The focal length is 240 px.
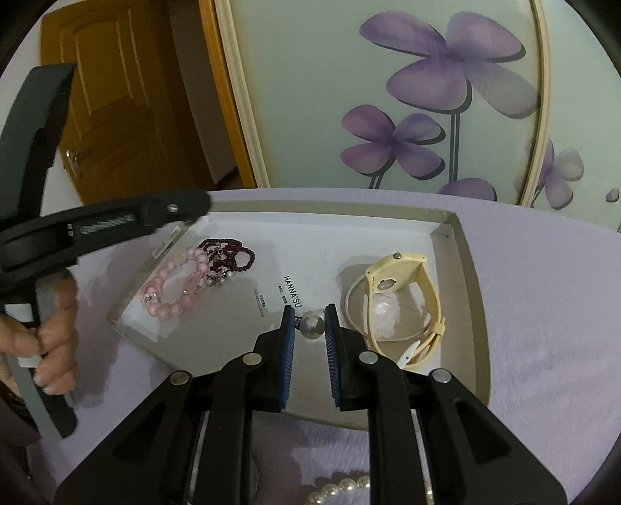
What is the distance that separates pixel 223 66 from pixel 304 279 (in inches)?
23.98

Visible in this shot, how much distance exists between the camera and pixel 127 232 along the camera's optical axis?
7.9cm

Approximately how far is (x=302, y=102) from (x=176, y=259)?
0.495 metres

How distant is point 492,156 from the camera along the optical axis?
456 millimetres

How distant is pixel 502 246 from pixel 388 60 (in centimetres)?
47.2

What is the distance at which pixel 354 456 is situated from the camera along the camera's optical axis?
9.7 centimetres

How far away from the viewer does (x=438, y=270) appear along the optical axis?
18.3 cm

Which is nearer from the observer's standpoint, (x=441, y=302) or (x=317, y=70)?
(x=441, y=302)

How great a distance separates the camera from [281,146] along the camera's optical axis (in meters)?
0.623

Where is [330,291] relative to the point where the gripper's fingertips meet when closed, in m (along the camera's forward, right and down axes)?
(0.057, 0.015, -0.006)

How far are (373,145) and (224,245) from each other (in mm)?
480

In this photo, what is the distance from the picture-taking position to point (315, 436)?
0.359ft

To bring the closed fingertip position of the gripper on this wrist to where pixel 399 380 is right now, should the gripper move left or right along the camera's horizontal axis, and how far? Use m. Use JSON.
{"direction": "right", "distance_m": 0.026}

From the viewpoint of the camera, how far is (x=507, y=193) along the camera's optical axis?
0.501 m

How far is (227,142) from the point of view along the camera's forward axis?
2052 mm

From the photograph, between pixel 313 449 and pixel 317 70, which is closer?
pixel 313 449

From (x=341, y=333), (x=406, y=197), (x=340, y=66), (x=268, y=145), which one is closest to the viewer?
(x=341, y=333)

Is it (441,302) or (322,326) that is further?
(441,302)

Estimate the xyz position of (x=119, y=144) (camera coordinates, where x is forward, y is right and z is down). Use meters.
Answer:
(0.911, -1.060, -0.601)

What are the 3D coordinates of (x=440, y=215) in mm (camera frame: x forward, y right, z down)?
(204, 125, -36)

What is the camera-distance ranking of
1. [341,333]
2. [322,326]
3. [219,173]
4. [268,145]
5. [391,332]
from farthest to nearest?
[219,173]
[268,145]
[391,332]
[322,326]
[341,333]

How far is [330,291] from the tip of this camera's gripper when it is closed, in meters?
0.060

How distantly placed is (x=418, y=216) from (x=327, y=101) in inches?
17.60

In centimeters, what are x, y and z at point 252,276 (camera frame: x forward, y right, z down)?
(21.1, -5.2, 2.1)

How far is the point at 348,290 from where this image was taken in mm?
182

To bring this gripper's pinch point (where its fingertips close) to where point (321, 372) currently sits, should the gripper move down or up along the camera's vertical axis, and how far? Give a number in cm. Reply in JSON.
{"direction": "down", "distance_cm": 4.0}

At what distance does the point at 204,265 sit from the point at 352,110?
50.5 centimetres
